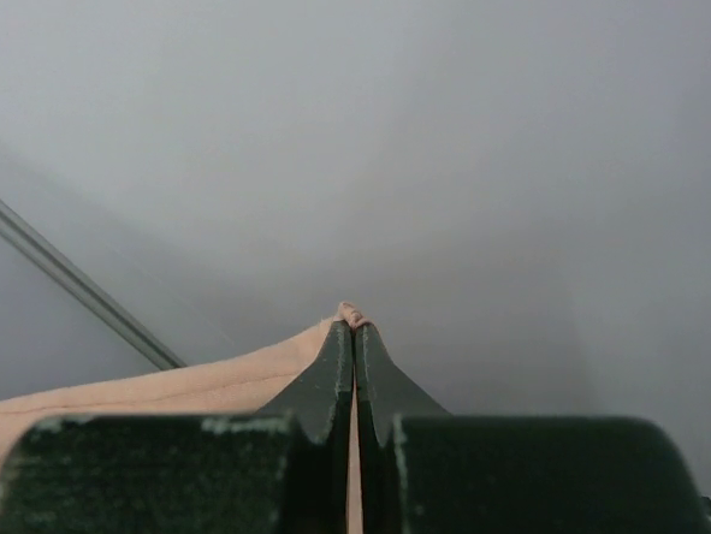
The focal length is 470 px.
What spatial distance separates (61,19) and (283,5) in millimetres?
209

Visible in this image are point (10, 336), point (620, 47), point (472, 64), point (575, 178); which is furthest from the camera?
point (10, 336)

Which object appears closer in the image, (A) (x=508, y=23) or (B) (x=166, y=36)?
(A) (x=508, y=23)

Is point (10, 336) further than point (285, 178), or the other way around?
point (10, 336)

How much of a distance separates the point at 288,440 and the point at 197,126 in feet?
1.321

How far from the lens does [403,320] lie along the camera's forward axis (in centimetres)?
47.2

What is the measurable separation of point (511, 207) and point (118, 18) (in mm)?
318

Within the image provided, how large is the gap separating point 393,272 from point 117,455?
394 millimetres

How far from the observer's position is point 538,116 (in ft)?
0.890

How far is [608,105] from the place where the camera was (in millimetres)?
251

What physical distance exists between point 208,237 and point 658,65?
1.384 ft

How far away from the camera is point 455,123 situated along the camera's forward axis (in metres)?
0.296

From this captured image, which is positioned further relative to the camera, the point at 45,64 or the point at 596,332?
the point at 45,64

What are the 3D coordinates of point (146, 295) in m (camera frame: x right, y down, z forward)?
(-0.310, 0.042, 0.698)

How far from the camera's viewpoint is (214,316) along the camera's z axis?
65.1 centimetres

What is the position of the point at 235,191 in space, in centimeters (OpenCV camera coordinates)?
(-11.0, -6.9, 43.4)

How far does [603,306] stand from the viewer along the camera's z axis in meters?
0.351

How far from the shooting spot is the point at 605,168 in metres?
0.276

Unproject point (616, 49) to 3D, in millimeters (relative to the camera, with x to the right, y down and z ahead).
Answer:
(130, -108, 232)

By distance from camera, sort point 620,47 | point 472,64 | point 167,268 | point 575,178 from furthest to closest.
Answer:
point 167,268 → point 575,178 → point 472,64 → point 620,47

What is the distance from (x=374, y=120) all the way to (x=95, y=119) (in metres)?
0.289

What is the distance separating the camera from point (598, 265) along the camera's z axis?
327 mm

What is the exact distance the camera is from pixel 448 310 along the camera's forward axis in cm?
43.2
